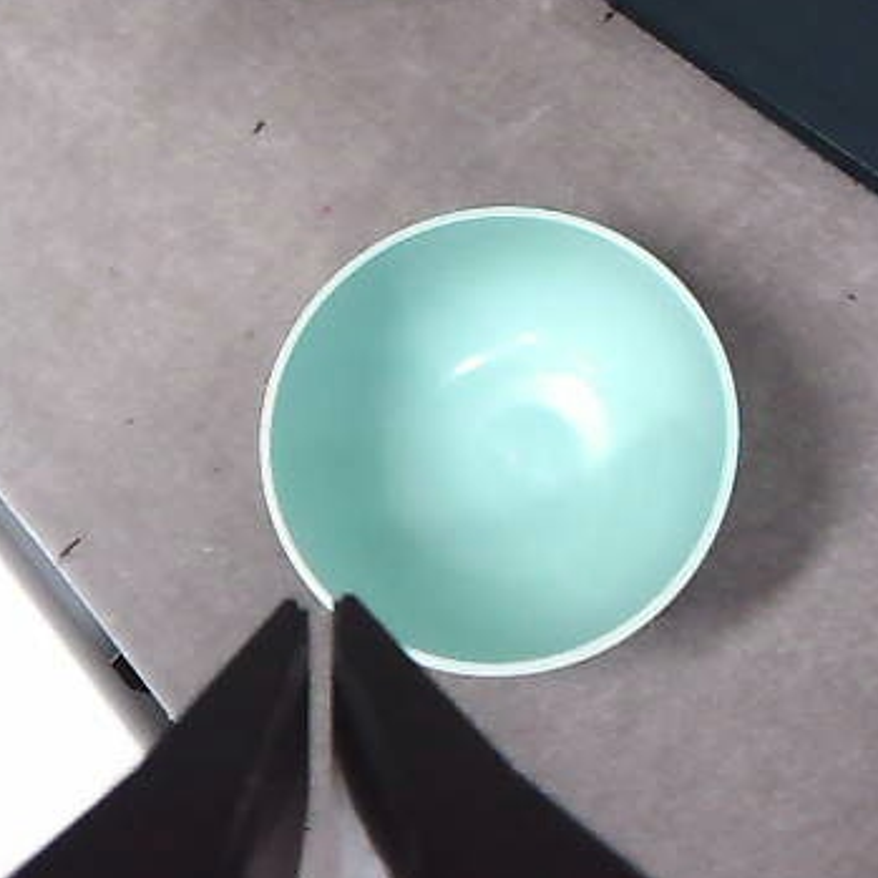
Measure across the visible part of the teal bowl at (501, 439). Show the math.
Physical size ≈ 11.3 cm
Edge pixels: (302, 315), (704, 560)
Apparent size = sqrt((704 - 302)^2 + (560 - 315)^2) = 471 px
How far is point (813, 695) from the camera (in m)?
0.29
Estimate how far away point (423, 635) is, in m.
0.27
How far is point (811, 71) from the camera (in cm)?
33.6
